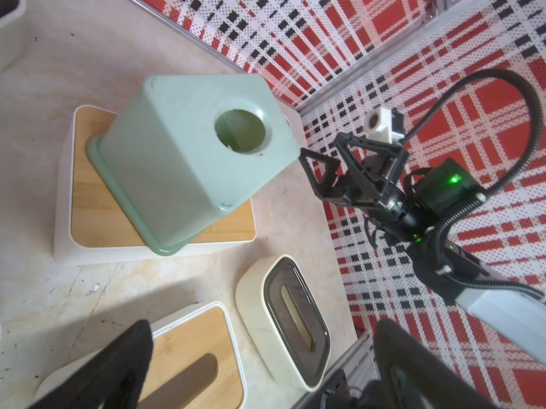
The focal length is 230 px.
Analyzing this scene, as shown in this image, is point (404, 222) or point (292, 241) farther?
point (292, 241)

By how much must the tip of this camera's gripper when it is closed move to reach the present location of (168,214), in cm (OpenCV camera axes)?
(-8.4, -4.1, 9.5)

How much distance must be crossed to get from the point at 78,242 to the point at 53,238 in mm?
98

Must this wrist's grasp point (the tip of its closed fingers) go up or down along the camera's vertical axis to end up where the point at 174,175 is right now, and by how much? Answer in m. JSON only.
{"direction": "up", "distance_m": 0.070}

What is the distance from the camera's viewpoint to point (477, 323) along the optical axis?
0.569 metres

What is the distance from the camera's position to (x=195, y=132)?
16.8 centimetres

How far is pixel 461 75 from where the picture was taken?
60.8 cm

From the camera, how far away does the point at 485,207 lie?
568 millimetres

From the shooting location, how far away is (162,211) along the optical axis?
19.1cm

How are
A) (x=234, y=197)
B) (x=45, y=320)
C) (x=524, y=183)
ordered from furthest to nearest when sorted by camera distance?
(x=524, y=183), (x=45, y=320), (x=234, y=197)

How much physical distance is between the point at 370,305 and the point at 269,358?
0.465m

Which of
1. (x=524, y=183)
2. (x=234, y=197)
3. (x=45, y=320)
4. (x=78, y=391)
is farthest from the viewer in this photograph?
(x=524, y=183)

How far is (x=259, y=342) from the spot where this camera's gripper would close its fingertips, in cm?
31.3

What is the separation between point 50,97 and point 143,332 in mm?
330

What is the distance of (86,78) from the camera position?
0.998 feet

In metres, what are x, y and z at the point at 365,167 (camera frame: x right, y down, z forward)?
(0.115, -0.044, 0.295)

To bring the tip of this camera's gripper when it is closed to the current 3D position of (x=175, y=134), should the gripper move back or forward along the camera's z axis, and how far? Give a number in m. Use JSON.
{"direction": "forward", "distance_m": 0.060}

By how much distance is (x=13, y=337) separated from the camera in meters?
0.194

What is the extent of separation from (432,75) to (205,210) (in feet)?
2.480

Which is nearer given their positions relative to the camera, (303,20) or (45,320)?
(45,320)

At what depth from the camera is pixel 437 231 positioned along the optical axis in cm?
31.5

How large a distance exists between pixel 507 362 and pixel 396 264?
0.275 metres

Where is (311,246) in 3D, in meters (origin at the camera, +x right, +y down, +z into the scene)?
(0.102, 0.106, 0.621)

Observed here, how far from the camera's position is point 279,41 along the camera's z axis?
0.620m

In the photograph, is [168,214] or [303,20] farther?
[303,20]

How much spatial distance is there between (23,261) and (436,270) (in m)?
0.461

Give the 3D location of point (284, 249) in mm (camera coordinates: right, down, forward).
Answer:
(26, 96, 532)
